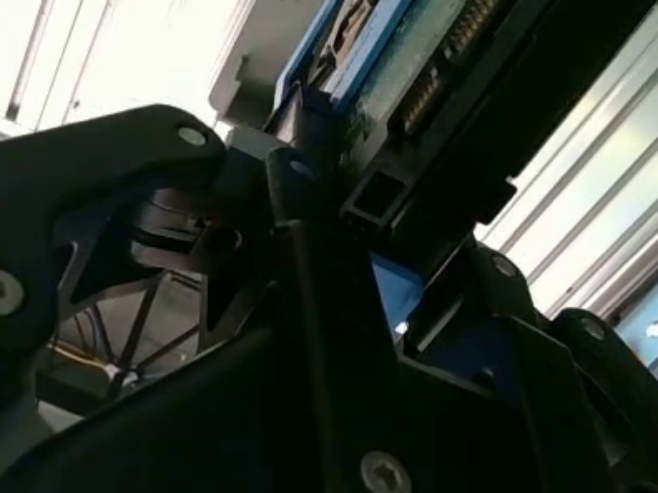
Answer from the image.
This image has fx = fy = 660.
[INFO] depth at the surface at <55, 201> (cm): 8.3
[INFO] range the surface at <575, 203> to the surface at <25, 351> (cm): 51.8
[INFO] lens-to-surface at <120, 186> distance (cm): 9.2
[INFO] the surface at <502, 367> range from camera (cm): 9.8
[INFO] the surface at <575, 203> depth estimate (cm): 52.8
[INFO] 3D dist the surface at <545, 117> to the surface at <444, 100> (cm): 1.6
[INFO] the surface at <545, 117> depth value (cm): 10.1
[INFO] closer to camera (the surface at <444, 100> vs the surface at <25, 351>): surface at <25, 351>
